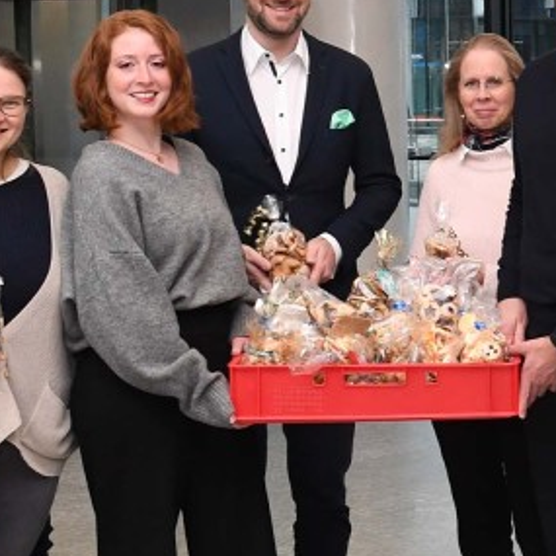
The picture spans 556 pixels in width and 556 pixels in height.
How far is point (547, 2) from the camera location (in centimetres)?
1541

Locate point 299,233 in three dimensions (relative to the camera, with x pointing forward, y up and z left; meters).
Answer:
(4.60, 0.10, -0.05)

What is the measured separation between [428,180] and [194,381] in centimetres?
119

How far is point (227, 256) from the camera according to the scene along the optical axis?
436 centimetres

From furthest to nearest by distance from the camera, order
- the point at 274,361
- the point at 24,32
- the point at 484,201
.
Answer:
the point at 24,32, the point at 484,201, the point at 274,361

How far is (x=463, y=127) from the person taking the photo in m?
5.08

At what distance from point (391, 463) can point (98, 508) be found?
14.1ft

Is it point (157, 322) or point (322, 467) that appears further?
point (322, 467)

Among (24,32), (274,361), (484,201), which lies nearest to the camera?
(274,361)

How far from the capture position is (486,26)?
15368 mm

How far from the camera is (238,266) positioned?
4385 millimetres

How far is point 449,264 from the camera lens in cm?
457

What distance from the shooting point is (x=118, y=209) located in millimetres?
4203

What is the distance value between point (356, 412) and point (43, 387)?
2.21ft

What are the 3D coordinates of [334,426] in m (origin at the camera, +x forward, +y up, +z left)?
(4.99, -0.37, -0.14)

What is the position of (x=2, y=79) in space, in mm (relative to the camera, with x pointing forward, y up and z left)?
(4183, 413, 571)

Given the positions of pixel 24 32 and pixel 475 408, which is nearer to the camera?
pixel 475 408

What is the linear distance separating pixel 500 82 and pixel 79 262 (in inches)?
50.7

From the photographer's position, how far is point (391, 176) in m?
5.10

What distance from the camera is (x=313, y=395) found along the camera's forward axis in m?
4.17

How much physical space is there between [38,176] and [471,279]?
100 cm

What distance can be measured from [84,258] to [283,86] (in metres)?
0.90

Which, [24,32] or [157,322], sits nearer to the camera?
[157,322]
